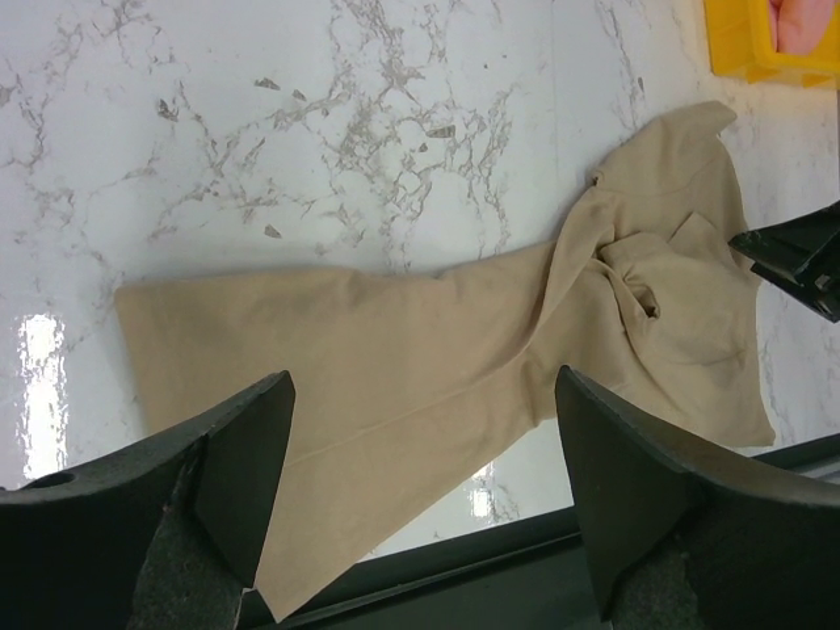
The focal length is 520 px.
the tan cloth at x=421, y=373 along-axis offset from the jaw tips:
12.1 centimeters
